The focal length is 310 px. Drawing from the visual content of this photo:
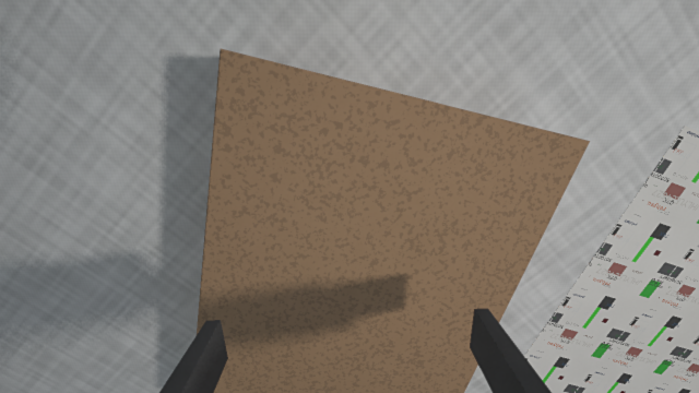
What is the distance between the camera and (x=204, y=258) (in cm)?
15.6

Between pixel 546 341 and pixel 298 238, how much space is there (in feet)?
0.752

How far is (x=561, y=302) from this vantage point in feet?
0.775

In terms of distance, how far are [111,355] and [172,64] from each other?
0.741 feet

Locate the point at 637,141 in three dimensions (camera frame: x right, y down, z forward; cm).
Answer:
(18.1, -3.5, 19.4)

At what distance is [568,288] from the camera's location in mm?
232

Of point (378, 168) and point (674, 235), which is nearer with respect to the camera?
point (378, 168)

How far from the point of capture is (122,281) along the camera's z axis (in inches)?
8.54

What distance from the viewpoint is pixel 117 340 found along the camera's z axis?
0.235 meters

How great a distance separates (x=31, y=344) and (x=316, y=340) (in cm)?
23.1

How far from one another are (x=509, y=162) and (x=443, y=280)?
6.9 centimetres

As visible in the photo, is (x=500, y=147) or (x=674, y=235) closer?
(x=500, y=147)

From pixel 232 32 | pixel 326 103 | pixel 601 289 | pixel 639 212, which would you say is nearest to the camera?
pixel 326 103

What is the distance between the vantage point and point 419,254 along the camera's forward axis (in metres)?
0.160

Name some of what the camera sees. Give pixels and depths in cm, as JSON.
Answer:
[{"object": "box", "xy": [364, 229], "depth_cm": 15.4}]

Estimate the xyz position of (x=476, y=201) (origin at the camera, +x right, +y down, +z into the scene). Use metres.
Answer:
(0.062, 0.002, 0.150)

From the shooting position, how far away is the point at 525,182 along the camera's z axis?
14.8 centimetres

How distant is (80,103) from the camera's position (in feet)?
0.576
